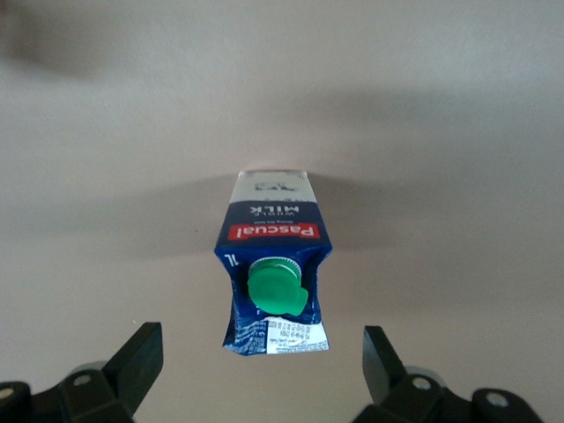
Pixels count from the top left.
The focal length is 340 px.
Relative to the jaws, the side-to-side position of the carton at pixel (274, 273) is 0.2 inches to the right.
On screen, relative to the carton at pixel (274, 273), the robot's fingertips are lower.
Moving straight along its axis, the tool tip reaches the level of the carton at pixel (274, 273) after 1.1 inches.
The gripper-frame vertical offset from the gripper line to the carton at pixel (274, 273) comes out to 1.1 inches up.
